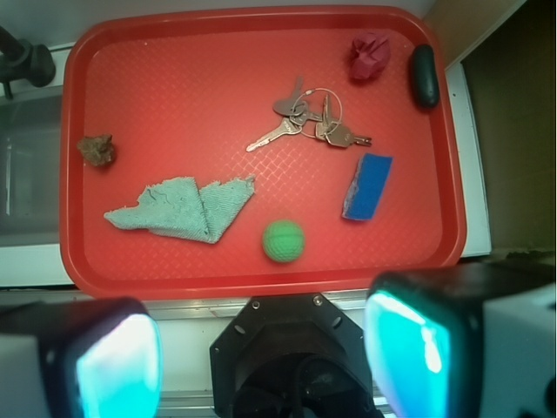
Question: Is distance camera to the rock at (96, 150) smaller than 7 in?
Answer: no

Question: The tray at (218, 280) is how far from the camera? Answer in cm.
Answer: I'd say 28.6 cm.

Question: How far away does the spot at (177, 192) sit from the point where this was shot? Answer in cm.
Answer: About 28.4 cm from the camera.

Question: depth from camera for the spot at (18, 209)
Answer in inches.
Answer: Around 12.2 in.

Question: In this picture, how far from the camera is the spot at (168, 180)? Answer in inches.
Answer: 11.5 in from the camera.

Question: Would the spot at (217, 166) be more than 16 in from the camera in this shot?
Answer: no

